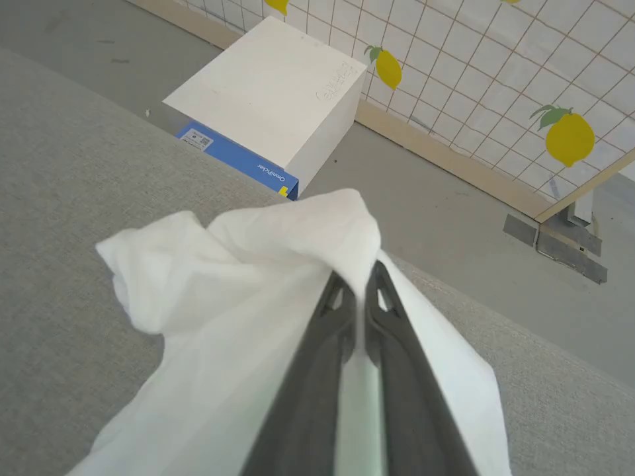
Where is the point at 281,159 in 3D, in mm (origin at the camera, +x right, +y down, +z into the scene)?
(-53, -119, 505)

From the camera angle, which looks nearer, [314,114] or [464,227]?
[314,114]

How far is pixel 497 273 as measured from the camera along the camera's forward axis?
61.7cm

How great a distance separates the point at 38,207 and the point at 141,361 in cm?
11.4

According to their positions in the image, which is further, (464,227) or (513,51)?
(464,227)

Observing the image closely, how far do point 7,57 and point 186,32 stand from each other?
2.187ft

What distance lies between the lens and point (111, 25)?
2.673 ft

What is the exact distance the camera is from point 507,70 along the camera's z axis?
48.5 cm

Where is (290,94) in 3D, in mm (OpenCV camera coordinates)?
(-46, -248, 567)

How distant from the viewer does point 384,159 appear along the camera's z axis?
0.719 meters

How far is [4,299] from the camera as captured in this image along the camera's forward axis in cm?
17.2

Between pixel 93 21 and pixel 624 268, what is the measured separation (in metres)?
1.382

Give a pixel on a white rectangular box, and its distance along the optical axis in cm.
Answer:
[269, 92], 56.5 cm

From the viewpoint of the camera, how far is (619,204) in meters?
0.731

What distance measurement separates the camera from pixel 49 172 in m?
0.213

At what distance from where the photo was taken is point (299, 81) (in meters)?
0.584

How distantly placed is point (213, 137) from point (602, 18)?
0.557 m

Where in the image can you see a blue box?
(236,158)

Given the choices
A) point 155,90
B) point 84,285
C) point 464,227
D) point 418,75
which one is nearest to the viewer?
point 84,285
